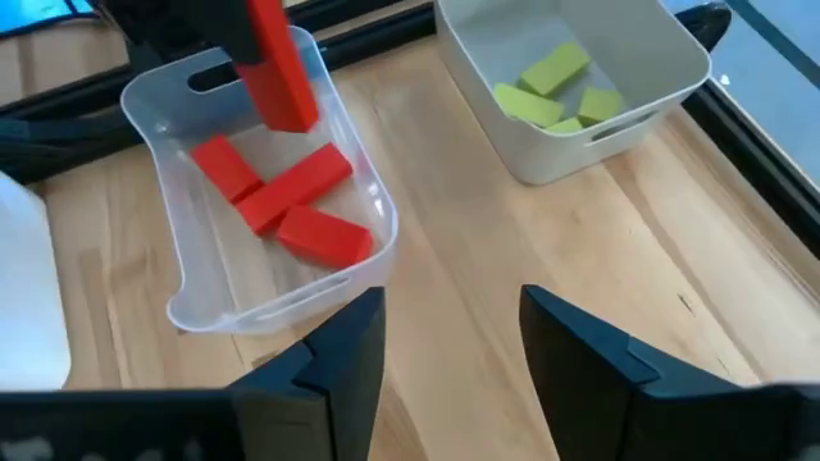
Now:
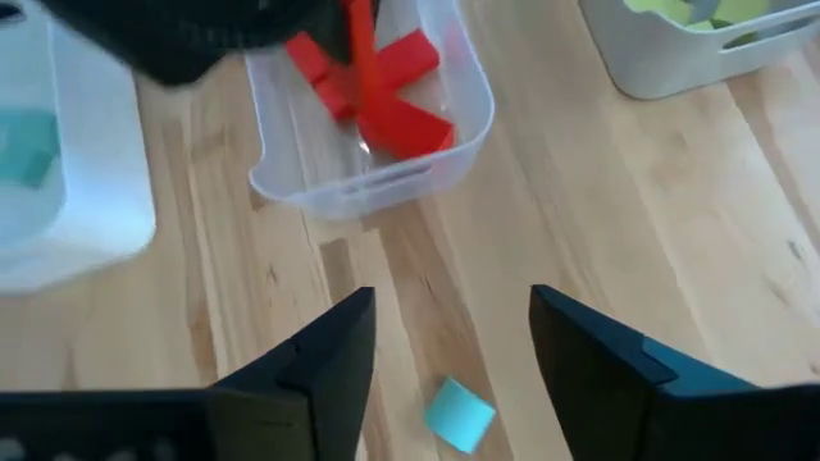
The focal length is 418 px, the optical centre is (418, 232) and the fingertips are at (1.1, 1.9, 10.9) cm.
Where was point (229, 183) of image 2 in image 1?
[153, 309]
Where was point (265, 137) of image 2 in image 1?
[185, 267]
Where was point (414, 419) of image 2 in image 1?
out of view
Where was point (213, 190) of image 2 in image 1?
[135, 318]
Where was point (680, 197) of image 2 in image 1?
[584, 269]
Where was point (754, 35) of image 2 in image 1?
[610, 130]
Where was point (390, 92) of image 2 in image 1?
[307, 204]
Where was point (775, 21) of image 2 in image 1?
[626, 119]
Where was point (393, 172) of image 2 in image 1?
[316, 286]
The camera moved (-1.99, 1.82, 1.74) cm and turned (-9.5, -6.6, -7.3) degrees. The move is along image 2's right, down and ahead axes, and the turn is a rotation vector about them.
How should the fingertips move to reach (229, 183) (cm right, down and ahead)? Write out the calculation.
Match in image 1: (153, 309)
Lens distortion: small
Corrected for the turn = (153, 309) rotated by (9.5, 6.6, 7.3) degrees = (216, 208)
Parallax in y = 208 - 183 = 25 px
Pixels from centre = 208 - 232 = -24 px
Depth = (focal length * move down - pixels from centre * move ahead) / parallax = (418 * 1.82 - (-24) * 1.74) / 25 = (760.76 - (-41.76)) / 25 = 802.52 / 25 = 32.1 cm
Right of the camera = (x - centre x) * depth / focal length = (229 - 418) * 32.1 / 418 = -14.5 cm
Down from the camera = (y - centre y) * depth / focal length = (183 - 232) * 32.1 / 418 = -3.8 cm
Offset = (right, down, depth) - fingertips = (-14.5, -3.8, 32.1) - (1.1, 1.9, 10.9) = (-15.6, -5.7, 21.2) cm
Between the fingers? no
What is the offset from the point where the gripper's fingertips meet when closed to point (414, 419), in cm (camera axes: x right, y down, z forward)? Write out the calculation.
Match in image 1: out of view, so can't triangulate
Depth ~ 26.4 cm
Right of the camera = (x - centre x) * depth / focal length = (414 - 418) * 26.4 / 418 = -0.3 cm
Down from the camera = (y - centre y) * depth / focal length = (419 - 232) * 26.4 / 418 = 11.8 cm
Offset = (right, down, depth) - fingertips = (-0.3, 11.8, 26.4) - (1.1, 1.9, 10.9) = (-1.4, 9.9, 15.5) cm
Between the fingers? no
